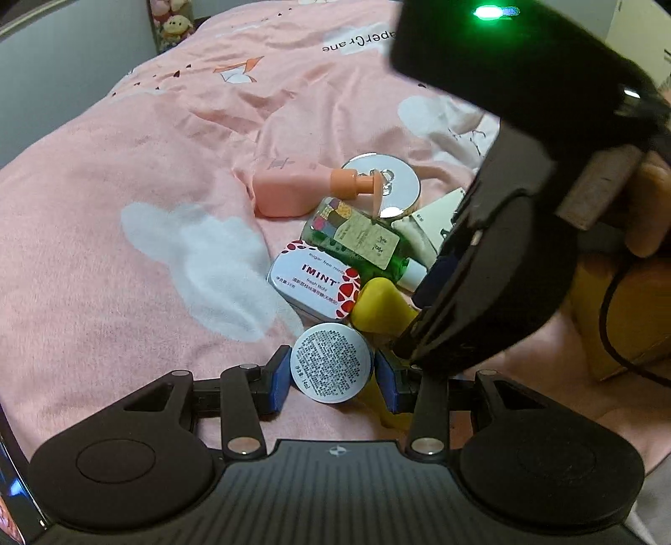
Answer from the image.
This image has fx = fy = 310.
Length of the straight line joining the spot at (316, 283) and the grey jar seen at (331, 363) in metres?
0.072 m.
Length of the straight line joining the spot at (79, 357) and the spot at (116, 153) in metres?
0.151 m.
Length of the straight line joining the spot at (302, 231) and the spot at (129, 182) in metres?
0.134 m.
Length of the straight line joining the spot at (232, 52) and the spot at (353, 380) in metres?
0.581 m.
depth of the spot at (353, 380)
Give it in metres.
0.134 m.
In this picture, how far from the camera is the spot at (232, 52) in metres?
0.435 m.
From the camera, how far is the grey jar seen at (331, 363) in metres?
0.138 m.
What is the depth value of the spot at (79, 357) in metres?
0.079 m.
